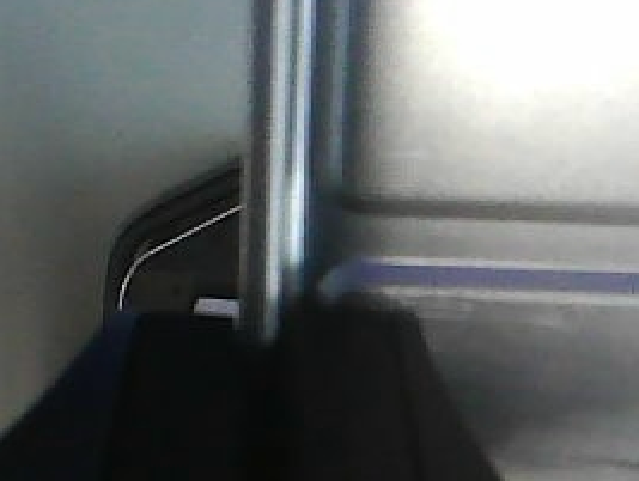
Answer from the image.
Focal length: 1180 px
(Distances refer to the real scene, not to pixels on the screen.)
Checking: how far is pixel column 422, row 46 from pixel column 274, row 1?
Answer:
0.6 inches
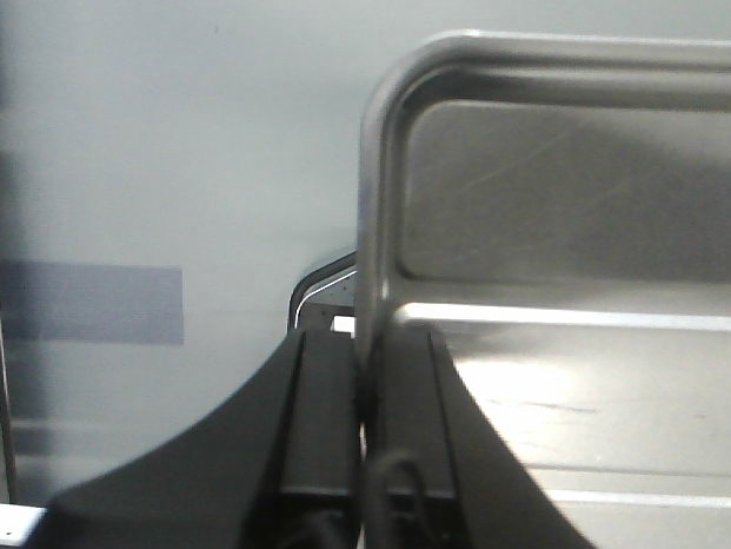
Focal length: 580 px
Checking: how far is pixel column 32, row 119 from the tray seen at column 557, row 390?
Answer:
43.3 inches
